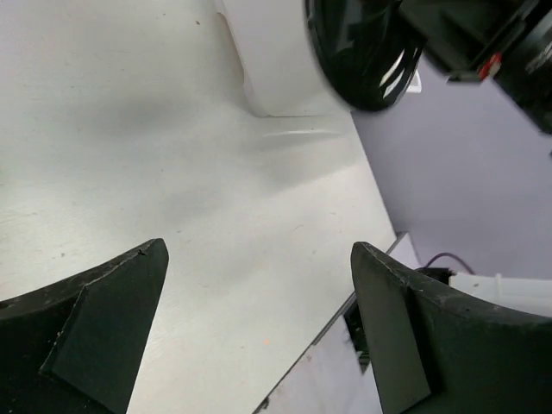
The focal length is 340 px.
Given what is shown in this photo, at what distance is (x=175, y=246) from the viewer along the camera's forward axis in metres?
0.360

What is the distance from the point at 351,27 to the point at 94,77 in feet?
0.825

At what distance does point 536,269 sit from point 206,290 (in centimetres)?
73.2

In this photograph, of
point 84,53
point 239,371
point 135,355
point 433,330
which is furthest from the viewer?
point 239,371

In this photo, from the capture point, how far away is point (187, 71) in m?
0.432

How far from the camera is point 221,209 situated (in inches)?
16.52

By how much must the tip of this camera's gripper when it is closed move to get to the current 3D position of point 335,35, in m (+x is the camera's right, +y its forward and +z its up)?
(0.052, 0.088, 0.140)

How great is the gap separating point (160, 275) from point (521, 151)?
2.547 feet

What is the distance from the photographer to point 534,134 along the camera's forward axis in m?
0.652

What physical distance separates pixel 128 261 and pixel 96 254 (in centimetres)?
21.5

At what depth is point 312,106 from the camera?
51.3 cm

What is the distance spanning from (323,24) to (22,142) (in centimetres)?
25.5

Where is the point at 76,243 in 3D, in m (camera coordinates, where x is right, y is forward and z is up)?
(-0.166, 0.288, -0.029)

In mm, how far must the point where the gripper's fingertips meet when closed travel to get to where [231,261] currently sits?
270

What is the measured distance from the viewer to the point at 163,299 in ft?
1.101

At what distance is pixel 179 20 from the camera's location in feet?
1.450

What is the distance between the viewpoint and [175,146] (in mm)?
390

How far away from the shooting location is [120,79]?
0.357 metres

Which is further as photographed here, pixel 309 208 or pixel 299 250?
pixel 309 208

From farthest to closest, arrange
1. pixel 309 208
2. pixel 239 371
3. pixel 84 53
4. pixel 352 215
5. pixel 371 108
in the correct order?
pixel 352 215
pixel 309 208
pixel 239 371
pixel 84 53
pixel 371 108

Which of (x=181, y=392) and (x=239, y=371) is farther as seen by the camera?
(x=239, y=371)

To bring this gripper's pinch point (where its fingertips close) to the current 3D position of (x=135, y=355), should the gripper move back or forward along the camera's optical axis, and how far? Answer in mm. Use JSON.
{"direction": "back", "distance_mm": 32}

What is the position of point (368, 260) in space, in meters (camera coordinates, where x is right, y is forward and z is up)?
(0.036, 0.124, -0.018)

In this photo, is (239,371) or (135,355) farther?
(239,371)

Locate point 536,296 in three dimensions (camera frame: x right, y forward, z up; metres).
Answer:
(0.369, 0.461, -0.119)

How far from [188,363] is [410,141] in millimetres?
681

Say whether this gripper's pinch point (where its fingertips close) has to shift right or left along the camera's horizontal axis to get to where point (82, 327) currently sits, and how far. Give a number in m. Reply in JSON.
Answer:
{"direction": "left", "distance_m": 0.042}
